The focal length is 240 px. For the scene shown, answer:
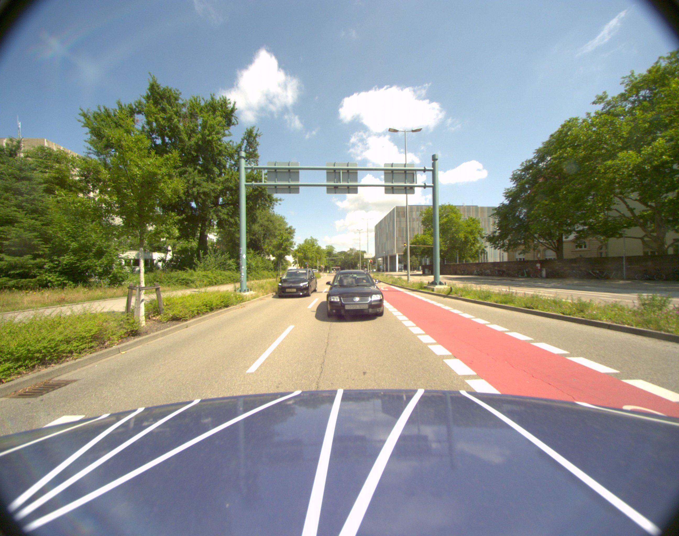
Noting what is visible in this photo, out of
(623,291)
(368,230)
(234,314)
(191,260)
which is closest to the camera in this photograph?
(234,314)

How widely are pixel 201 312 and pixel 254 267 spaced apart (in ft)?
71.8

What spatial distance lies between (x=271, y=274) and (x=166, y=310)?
28.1 m

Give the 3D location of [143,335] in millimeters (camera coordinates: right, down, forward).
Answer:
(-4899, 1620, 5928)

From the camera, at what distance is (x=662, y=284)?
58.2 feet

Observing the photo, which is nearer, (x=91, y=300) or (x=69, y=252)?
(x=91, y=300)

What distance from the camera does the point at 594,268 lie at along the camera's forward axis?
2453cm

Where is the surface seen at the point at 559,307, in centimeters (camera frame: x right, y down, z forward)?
(657, 111, 715)

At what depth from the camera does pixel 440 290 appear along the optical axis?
12.6m

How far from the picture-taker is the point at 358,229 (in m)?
77.0

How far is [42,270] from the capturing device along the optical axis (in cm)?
1233

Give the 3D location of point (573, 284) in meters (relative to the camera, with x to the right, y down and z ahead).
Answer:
(20.51, 1.18, 21.02)

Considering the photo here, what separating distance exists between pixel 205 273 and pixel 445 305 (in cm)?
1815

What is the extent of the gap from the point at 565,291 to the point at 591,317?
560 inches

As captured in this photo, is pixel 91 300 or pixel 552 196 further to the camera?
pixel 552 196

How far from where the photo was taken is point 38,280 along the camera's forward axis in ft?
38.6

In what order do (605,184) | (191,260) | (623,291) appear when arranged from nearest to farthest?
(623,291), (605,184), (191,260)

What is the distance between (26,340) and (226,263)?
790 inches

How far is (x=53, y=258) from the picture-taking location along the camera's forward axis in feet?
41.0

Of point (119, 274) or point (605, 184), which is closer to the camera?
point (119, 274)

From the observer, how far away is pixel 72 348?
423cm

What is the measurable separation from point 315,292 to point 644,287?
2251cm

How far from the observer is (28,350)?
12.1 ft
